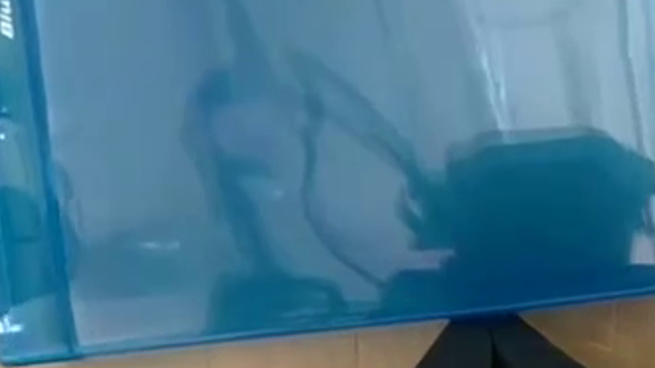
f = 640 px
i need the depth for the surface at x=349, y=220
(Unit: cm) 10 cm
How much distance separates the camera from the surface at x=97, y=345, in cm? 11 cm
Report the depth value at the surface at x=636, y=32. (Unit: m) 0.10 m
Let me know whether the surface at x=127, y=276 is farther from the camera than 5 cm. Yes
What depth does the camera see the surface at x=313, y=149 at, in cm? 11 cm
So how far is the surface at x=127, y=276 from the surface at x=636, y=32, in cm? 9 cm
